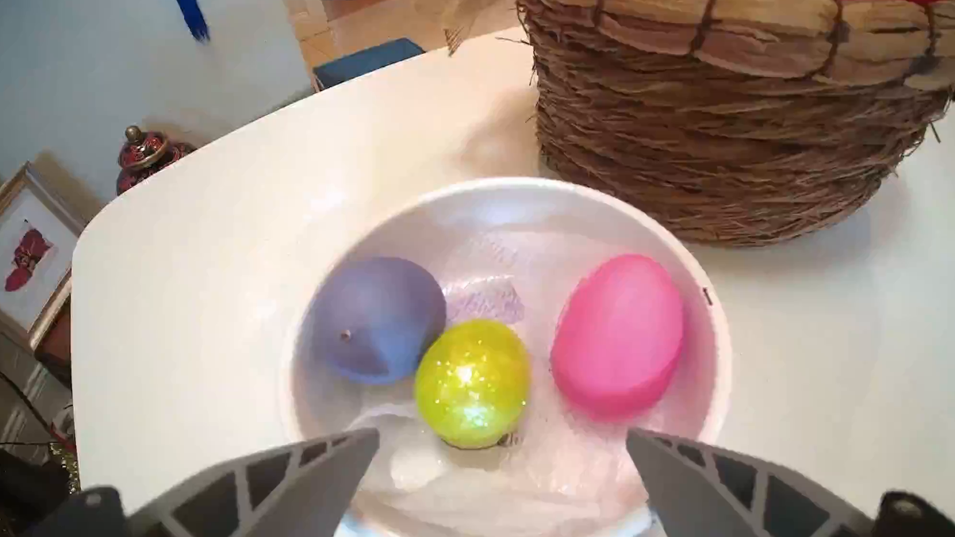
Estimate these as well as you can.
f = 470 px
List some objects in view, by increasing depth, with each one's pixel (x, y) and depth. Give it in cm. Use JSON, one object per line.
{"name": "yellow glitter egg", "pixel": [471, 387], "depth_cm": 13.2}
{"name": "pink egg", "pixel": [617, 348], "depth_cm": 13.8}
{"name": "purple egg", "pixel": [373, 321], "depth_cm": 13.9}
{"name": "red decorative jar", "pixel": [143, 154], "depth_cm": 90.5}

